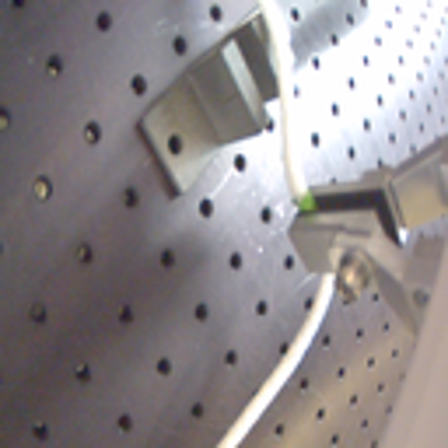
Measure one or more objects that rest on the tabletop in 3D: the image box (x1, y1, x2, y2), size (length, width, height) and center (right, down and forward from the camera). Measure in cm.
1. metal bracket: [140, 18, 276, 192], [5.2, 3.0, 2.9], [-0.4, -3.7, 14.9] cm

